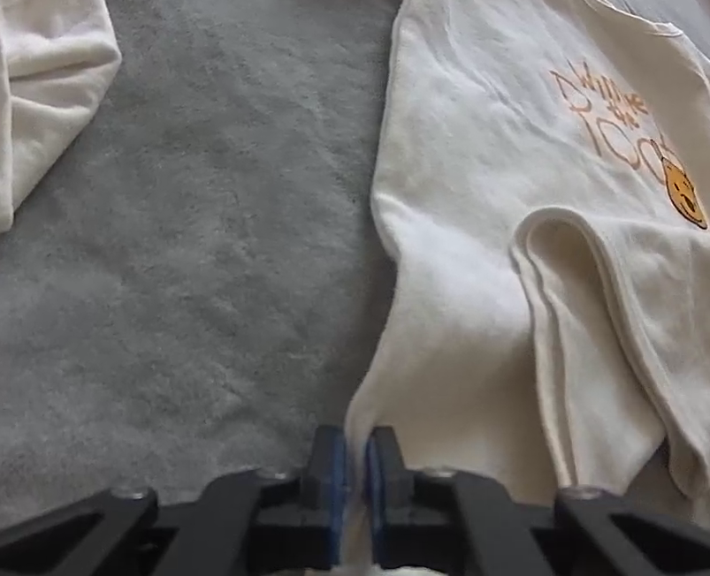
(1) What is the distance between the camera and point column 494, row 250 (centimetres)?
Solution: Point column 494, row 250 lies at roughly 21.5 centimetres from the camera.
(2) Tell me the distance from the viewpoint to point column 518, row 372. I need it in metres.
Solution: Point column 518, row 372 is at a depth of 0.193 metres.
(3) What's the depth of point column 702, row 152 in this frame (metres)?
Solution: In camera coordinates, point column 702, row 152 has a depth of 0.382 metres.
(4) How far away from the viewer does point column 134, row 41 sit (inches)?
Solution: Point column 134, row 41 has a depth from the camera of 7.0 inches.
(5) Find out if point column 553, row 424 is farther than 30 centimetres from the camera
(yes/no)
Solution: no
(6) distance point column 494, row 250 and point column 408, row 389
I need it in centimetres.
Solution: The estimated distance from point column 408, row 389 to point column 494, row 250 is 7.0 centimetres.
